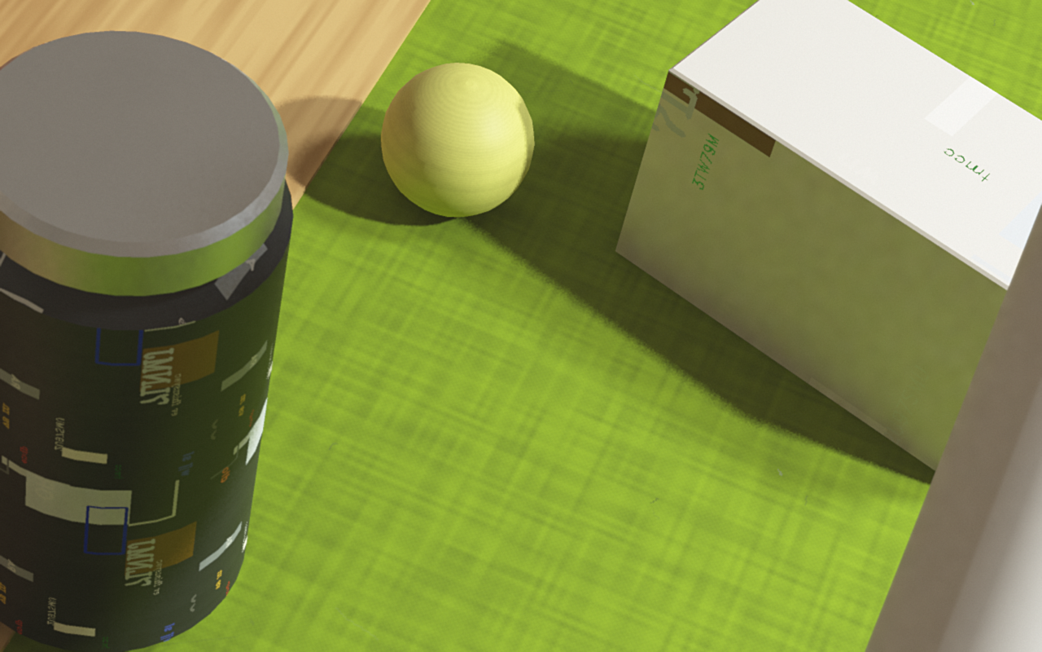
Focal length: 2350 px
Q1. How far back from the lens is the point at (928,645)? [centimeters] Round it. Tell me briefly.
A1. Maybe 31 centimeters.

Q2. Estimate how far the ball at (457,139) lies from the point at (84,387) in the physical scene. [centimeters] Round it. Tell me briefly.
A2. About 19 centimeters apart.

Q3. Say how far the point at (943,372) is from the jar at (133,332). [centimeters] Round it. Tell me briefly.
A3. I get 24 centimeters.

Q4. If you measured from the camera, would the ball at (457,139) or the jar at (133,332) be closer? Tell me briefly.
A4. The jar is closer.

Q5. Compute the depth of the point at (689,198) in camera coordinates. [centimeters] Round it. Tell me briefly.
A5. Maybe 64 centimeters.

